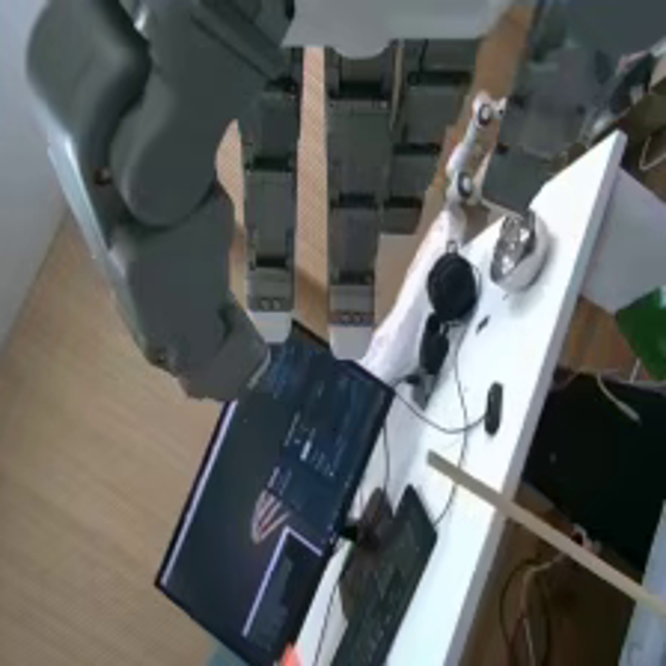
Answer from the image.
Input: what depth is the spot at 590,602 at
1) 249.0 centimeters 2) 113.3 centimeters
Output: 2
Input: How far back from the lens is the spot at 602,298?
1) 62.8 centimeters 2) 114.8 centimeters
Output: 1
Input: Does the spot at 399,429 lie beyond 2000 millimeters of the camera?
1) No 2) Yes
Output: 1
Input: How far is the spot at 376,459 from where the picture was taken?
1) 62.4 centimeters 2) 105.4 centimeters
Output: 2
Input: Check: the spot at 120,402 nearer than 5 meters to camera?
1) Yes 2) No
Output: 1
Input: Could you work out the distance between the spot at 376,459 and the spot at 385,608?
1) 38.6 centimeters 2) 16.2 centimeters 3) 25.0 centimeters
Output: 1
